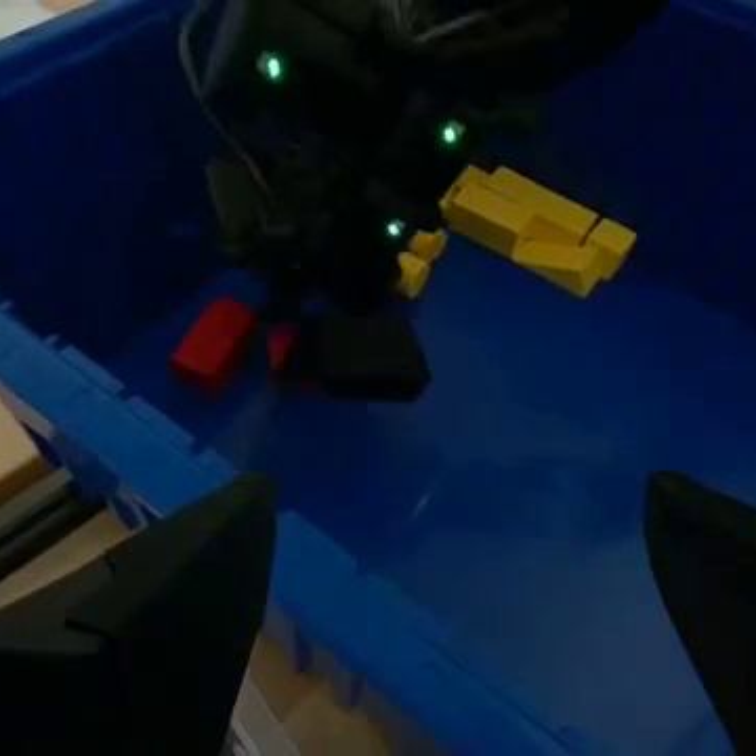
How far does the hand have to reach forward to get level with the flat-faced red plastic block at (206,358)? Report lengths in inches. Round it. Approximately 12 in.
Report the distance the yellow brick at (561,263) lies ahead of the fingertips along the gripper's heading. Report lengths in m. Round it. Approximately 0.42 m.
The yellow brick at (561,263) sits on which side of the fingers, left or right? Right.
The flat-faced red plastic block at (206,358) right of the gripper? Nope.
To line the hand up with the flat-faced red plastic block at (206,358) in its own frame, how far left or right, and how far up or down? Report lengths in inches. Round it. Left by 5 in; down by 3 in.
